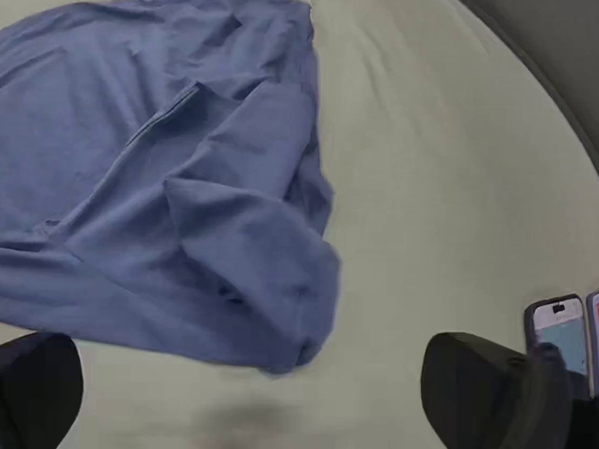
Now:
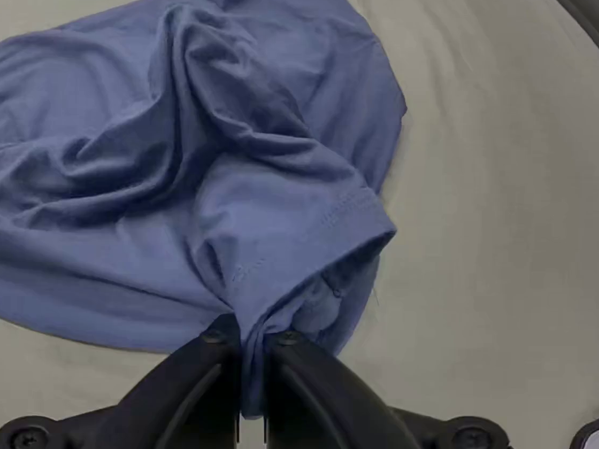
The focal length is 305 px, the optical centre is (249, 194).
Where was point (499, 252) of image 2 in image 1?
[416, 180]
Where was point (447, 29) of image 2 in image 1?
[375, 47]
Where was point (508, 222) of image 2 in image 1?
[421, 163]
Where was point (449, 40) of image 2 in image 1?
[376, 55]
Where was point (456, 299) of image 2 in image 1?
[390, 207]
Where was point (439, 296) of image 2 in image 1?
[377, 205]
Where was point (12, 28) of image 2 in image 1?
[4, 34]
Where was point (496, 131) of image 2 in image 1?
[409, 111]
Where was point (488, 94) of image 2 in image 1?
[403, 89]
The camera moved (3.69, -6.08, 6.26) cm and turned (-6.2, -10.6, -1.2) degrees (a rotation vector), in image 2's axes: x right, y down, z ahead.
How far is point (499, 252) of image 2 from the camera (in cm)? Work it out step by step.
Same point in image 1: (416, 180)
Lens distortion: too large to triangulate
Depth by eye: about 12.5 cm
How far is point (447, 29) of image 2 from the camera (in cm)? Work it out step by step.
Same point in image 1: (375, 47)
Lens distortion: too large to triangulate
Depth by eye: about 20.9 cm
